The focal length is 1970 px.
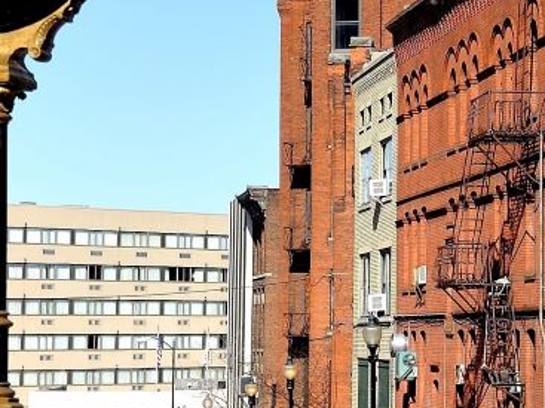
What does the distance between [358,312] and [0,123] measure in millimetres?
62605

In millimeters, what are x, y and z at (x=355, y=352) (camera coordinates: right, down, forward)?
(3034, 5402, 72196)

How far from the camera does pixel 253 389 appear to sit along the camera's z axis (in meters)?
75.9

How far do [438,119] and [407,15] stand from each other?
178 inches

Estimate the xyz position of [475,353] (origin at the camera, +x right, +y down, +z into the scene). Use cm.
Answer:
(531, 393, 5156)

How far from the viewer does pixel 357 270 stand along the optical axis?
73.0m

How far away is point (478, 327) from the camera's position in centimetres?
5070

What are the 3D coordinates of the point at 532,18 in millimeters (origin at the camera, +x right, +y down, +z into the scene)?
(6026, -4307, 45436)

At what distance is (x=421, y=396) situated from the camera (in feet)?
196

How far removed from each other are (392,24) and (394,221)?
22.3 feet

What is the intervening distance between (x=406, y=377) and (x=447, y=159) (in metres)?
7.76

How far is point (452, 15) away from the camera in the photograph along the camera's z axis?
54690mm

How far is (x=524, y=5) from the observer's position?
151 ft

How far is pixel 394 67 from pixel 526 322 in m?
19.4

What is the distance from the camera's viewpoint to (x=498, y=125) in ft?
156

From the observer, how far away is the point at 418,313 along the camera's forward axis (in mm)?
59629

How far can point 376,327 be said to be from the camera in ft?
152

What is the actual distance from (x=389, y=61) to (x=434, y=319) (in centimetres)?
1177
